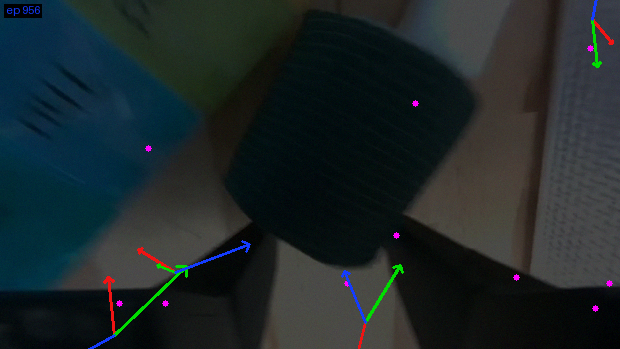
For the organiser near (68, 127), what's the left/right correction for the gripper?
left 6.3 centimeters

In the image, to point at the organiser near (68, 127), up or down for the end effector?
up

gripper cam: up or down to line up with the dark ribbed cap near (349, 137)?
up

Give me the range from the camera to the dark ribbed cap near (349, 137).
7.5 centimeters

